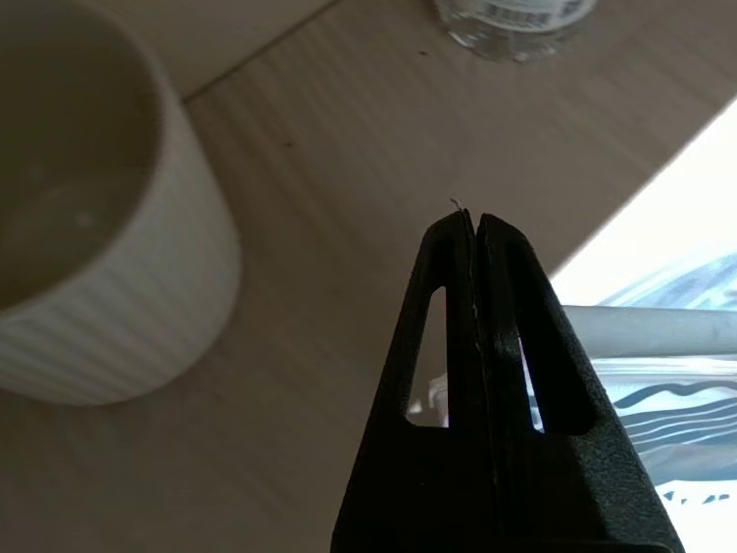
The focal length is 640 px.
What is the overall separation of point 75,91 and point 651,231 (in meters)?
0.201

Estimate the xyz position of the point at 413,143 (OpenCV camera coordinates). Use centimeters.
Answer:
(1.8, -5.2, 24.9)

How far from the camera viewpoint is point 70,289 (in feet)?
0.436

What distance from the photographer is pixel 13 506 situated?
205 millimetres

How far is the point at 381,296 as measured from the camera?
8.88 inches

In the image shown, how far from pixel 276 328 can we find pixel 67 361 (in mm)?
75

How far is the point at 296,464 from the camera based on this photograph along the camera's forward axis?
0.679 feet

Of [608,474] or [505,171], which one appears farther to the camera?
[505,171]

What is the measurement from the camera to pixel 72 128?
0.681 feet

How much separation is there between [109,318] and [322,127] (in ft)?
0.418

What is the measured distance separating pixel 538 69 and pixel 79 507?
233 mm

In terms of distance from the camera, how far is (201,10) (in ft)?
0.745

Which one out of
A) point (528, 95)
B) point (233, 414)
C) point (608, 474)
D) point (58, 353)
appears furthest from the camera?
point (528, 95)

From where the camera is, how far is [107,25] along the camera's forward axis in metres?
0.158

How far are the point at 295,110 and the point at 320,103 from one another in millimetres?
11

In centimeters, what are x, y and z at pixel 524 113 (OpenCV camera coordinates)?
(6.4, -6.7, 25.4)

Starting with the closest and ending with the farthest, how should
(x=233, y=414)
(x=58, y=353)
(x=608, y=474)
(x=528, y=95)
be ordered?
(x=608, y=474) < (x=58, y=353) < (x=233, y=414) < (x=528, y=95)

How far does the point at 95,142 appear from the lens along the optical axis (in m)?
0.218

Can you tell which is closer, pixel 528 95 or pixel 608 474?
pixel 608 474

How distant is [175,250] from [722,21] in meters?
0.260

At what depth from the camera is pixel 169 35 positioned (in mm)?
225

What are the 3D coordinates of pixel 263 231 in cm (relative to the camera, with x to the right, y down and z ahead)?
(-3.8, -1.7, 23.6)

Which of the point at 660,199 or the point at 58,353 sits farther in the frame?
the point at 660,199
